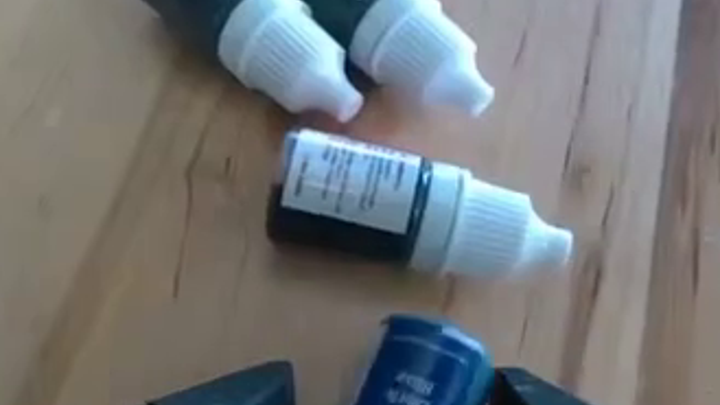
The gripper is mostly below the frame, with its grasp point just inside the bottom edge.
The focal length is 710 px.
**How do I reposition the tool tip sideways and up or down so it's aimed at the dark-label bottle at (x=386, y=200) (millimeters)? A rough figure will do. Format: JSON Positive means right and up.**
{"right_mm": -2, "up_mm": 28}

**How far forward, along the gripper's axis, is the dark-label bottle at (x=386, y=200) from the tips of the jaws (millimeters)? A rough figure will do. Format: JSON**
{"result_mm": 7}

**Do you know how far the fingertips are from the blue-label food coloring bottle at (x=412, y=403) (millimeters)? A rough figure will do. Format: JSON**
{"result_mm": 14}

